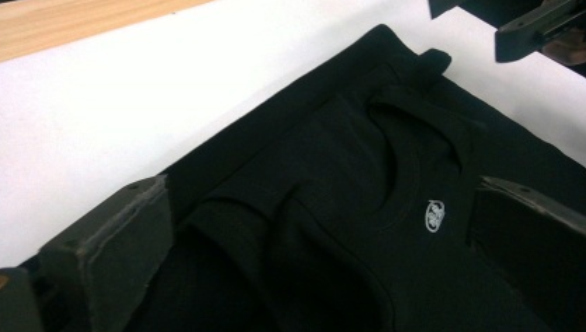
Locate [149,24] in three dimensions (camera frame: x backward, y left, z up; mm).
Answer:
(-256, 123, 121)

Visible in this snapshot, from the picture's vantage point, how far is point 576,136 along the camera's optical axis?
1.099 ft

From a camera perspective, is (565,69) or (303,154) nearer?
(303,154)

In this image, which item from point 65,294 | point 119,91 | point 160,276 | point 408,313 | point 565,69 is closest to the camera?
point 65,294

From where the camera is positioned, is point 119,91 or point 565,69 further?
point 565,69

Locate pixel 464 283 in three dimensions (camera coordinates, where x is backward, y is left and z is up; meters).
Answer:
(-0.185, -0.105, -0.072)

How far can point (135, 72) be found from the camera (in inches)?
8.62

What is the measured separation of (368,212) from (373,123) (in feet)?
0.256

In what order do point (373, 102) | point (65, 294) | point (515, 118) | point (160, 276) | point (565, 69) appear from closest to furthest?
point (65, 294) < point (160, 276) < point (373, 102) < point (515, 118) < point (565, 69)

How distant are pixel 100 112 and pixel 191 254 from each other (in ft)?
0.376

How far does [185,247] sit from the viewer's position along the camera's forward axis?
0.147 meters

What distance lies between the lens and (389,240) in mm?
189

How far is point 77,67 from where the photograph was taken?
0.679 feet

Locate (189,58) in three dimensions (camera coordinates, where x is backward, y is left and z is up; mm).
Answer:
(-243, 83, 87)

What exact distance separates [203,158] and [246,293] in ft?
0.277

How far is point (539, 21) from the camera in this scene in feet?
0.563

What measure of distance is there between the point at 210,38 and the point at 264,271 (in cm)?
21.1

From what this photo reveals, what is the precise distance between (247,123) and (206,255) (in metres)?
0.100

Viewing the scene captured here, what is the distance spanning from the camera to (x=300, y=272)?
0.141 m

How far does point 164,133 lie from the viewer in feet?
0.637

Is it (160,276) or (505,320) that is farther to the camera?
(505,320)

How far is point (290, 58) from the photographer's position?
279 millimetres

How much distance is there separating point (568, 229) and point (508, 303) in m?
0.161
